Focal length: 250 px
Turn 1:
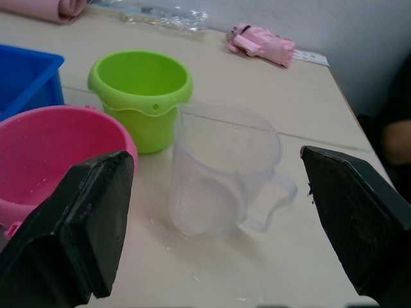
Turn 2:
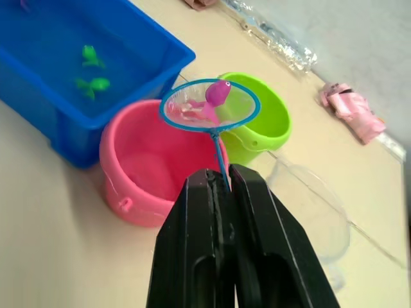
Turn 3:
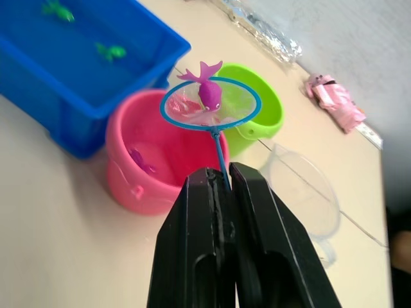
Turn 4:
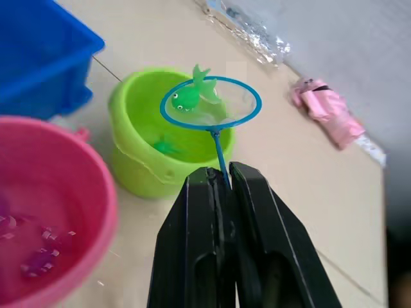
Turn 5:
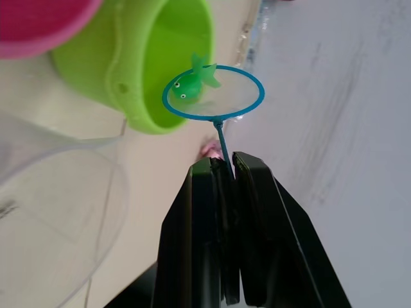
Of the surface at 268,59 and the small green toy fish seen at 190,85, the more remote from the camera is the surface at 268,59.
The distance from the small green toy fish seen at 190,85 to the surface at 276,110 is 479 mm.
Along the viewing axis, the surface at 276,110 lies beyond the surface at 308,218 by 571 mm.
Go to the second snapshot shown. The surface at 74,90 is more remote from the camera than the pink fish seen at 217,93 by 102 mm.
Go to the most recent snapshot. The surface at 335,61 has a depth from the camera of 577 mm.
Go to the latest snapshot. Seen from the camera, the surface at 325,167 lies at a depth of 615 mm.
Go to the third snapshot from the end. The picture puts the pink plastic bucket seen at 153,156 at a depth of 293 mm.
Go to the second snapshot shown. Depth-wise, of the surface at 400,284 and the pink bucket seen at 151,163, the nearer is the pink bucket seen at 151,163.
